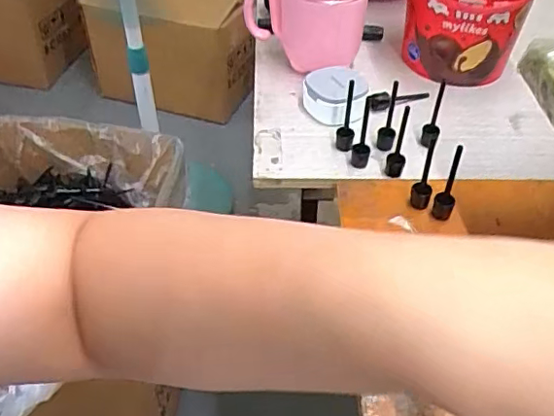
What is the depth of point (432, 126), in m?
0.461
